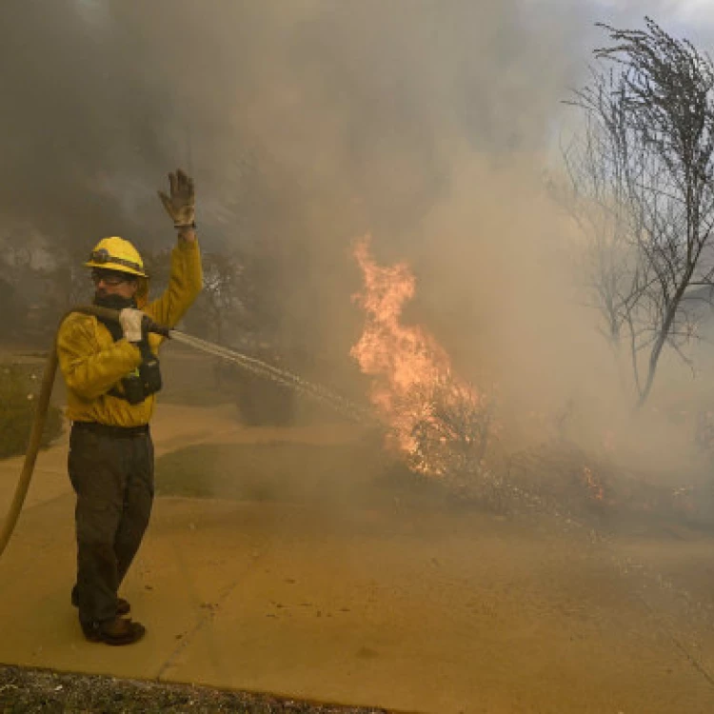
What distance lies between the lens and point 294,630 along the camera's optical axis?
266 centimetres

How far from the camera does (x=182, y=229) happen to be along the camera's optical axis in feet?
9.37

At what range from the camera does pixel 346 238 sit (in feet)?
23.2

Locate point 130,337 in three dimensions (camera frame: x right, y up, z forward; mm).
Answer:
(-885, 76, 2432)

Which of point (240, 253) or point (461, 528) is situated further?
point (240, 253)

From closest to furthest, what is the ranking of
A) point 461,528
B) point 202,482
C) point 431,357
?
point 461,528
point 202,482
point 431,357

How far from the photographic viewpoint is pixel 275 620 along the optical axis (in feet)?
9.00

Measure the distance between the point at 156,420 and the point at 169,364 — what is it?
7.15m

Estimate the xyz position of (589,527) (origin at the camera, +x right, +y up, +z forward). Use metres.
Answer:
(1.53, -1.12, 4.09)

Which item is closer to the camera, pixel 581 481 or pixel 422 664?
pixel 422 664

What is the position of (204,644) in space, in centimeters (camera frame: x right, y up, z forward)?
(-62, -117, 252)

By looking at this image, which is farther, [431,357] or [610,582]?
[431,357]

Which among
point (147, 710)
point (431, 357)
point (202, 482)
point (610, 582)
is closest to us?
point (147, 710)

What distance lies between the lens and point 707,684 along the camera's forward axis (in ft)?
7.66

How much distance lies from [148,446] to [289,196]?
18.1ft

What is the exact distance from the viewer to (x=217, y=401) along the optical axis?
9.44 metres

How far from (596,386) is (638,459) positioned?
1686mm

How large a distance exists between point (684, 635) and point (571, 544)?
1.09 metres

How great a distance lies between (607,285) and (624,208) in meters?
0.82

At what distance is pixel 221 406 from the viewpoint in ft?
29.4

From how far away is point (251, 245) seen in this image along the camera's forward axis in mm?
10805

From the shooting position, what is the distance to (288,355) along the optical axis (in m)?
8.64

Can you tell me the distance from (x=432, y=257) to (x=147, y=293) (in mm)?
4325
